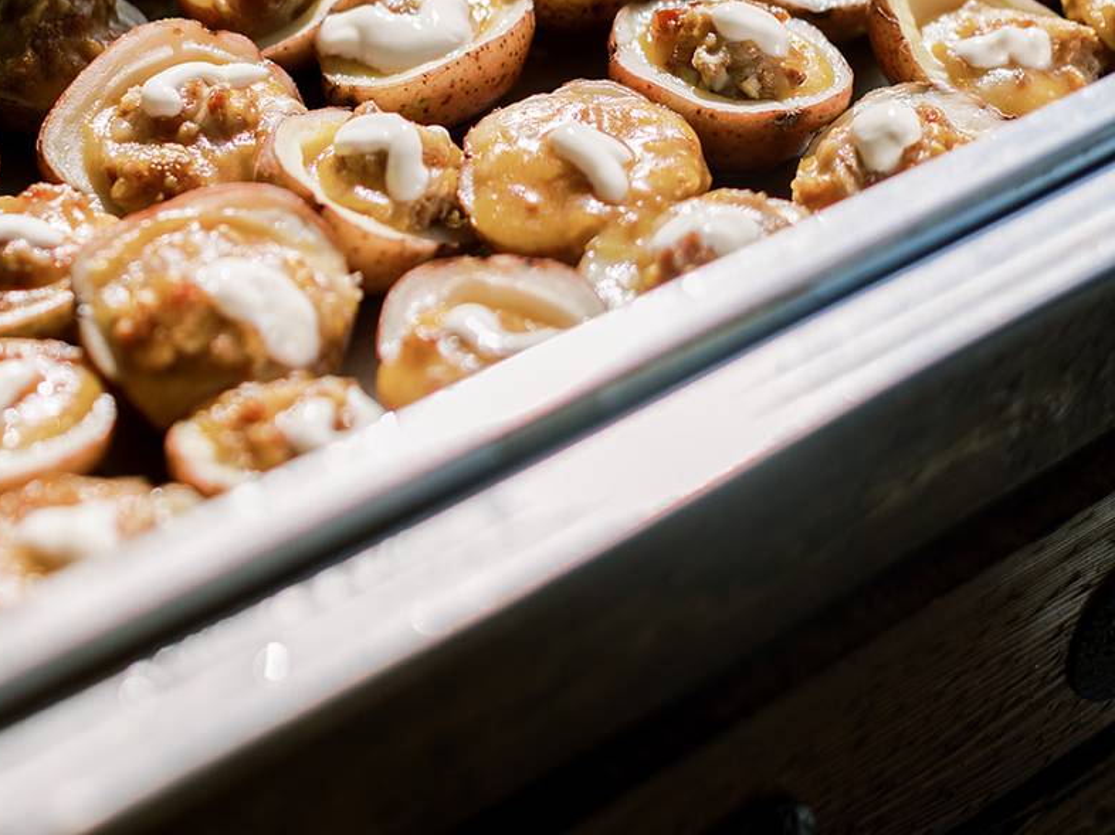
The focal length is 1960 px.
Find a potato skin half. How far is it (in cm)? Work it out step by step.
Position in the image: (736, 118)
Endpoints: (609, 58), (822, 126)
Apparent span = √((822 - 609)² + (126 - 58)²) = 224 px
Actual span ≈ 5.1 cm
Distance from the camera = focal length × actual span / apparent span = 1960 × 5.1 / 224 = 44.6 cm
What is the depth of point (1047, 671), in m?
0.42
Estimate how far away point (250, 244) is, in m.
0.39
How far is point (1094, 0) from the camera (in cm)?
46.9
